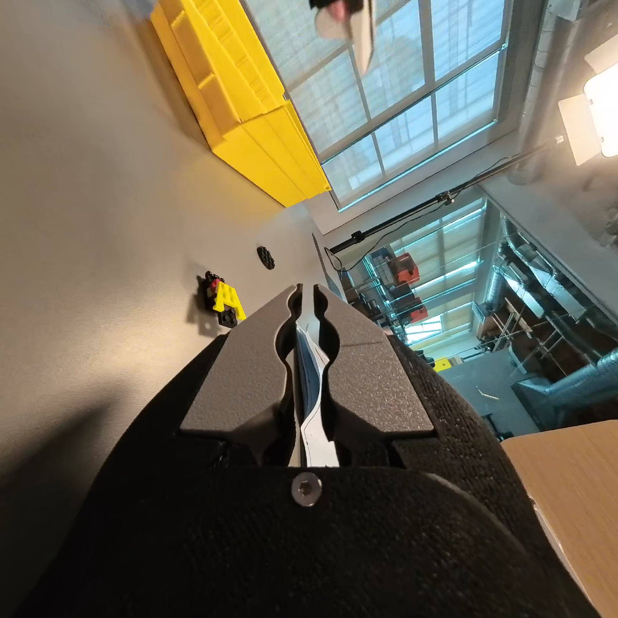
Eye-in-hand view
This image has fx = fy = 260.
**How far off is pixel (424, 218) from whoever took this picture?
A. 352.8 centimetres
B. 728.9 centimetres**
A

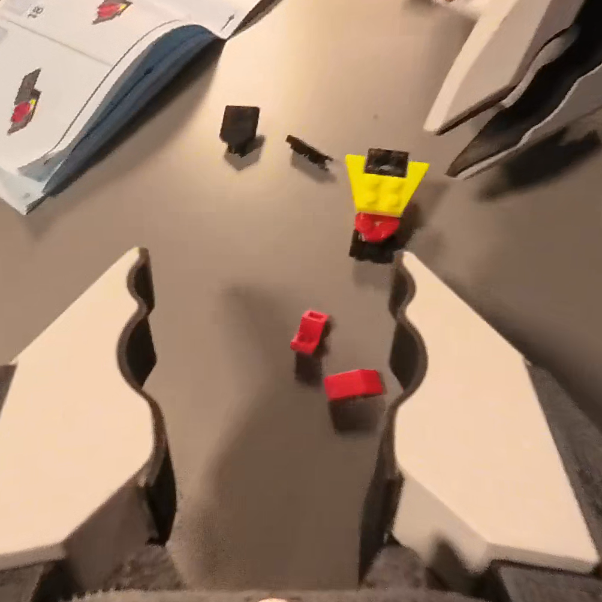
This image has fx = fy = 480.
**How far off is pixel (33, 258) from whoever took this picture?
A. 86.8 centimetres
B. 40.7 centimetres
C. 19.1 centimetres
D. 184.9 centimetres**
C

